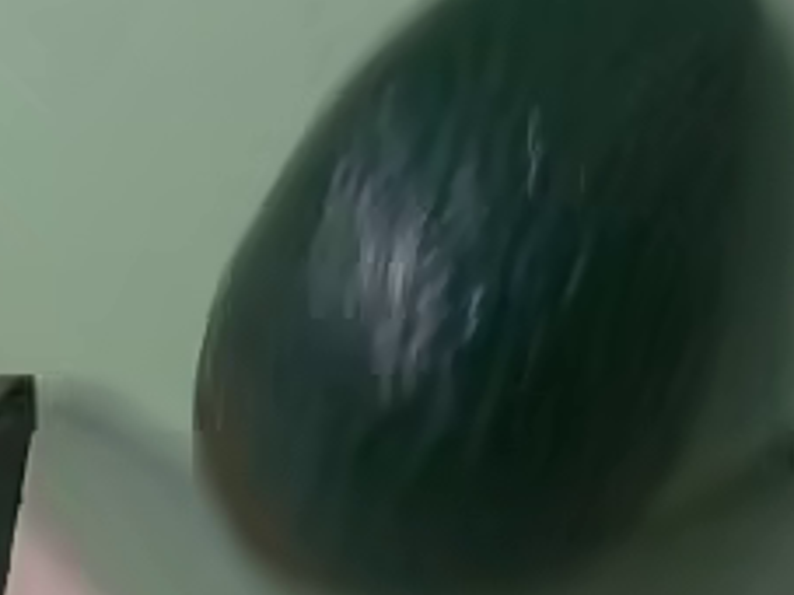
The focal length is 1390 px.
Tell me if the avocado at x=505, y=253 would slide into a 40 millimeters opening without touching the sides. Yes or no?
no

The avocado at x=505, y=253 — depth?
The camera is 147 millimeters from the avocado at x=505, y=253.

